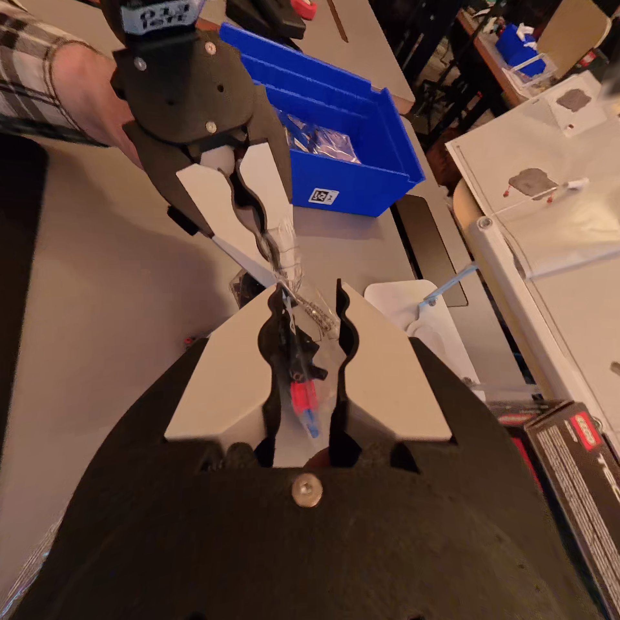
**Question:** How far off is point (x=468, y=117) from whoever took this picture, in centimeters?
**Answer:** The estimated depth of point (x=468, y=117) from the camera is 197.1 centimeters.

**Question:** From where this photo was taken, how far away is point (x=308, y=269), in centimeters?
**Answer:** The distance from the camera to point (x=308, y=269) is 37.9 centimeters.

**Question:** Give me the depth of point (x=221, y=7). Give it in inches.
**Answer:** The distance between the lens and point (x=221, y=7) is 18.9 inches.

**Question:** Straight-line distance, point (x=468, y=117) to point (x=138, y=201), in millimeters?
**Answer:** As the crow flies, point (x=468, y=117) to point (x=138, y=201) is 2546 millimeters.

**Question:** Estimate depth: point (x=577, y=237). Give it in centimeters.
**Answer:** The camera sees point (x=577, y=237) at a depth of 23.3 centimeters.

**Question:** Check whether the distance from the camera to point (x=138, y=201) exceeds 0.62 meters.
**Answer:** no

